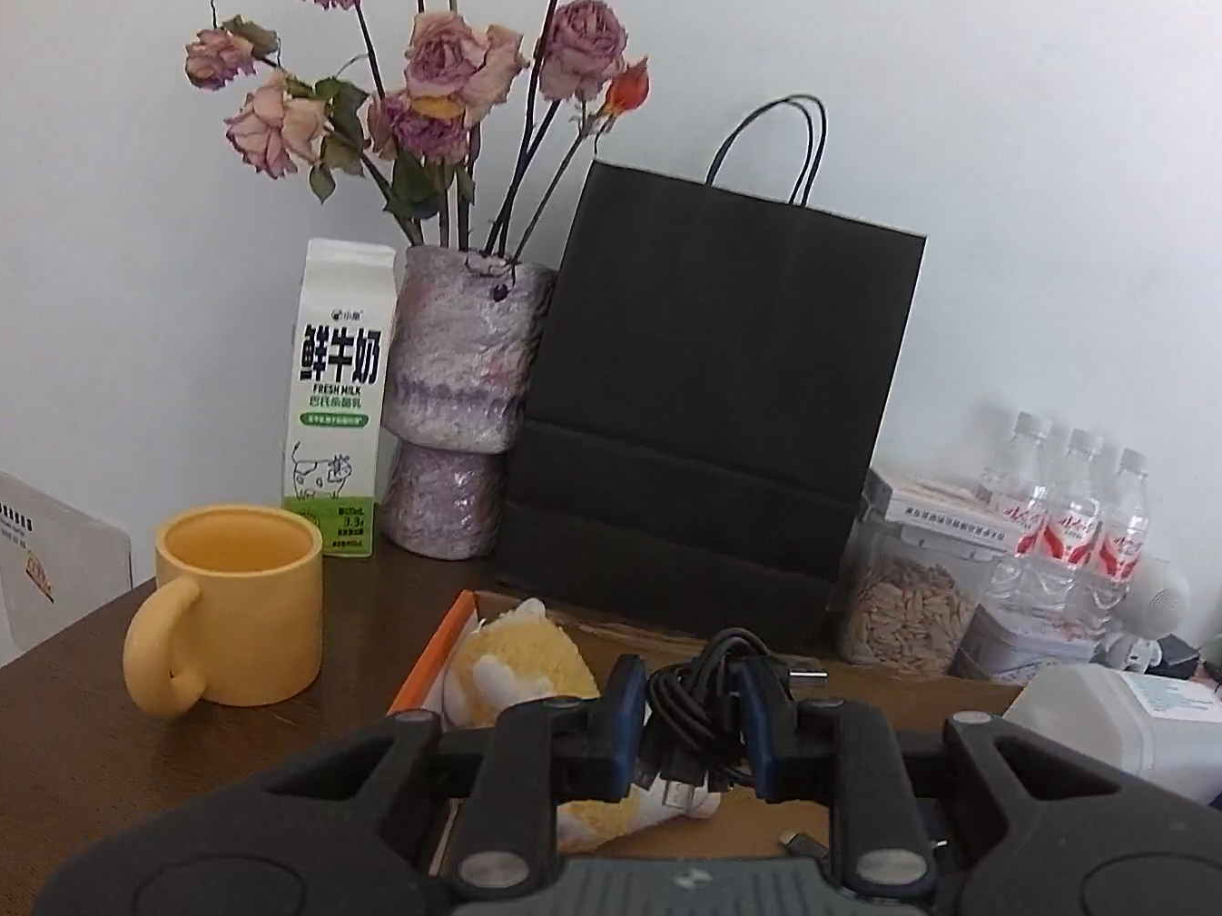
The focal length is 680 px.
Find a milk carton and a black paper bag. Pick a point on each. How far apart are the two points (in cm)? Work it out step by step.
Milk carton: at (339, 402), depth ≈ 43.6 cm
Black paper bag: at (707, 425), depth ≈ 48.6 cm
Gap in the image plane ≈ 26.4 cm
Depth gap = 48.6 - 43.6 = 5.0 cm
Total distance = √(gap in the image plane² + depth gap²) = √(26.4² + 5.0²) = 26.9 cm
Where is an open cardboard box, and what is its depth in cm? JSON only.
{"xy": [444, 656], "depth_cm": 26.9}
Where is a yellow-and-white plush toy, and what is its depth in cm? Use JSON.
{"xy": [526, 661], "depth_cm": 25.2}
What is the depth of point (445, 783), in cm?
8.8
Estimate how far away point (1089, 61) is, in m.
0.485
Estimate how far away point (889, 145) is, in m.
0.526
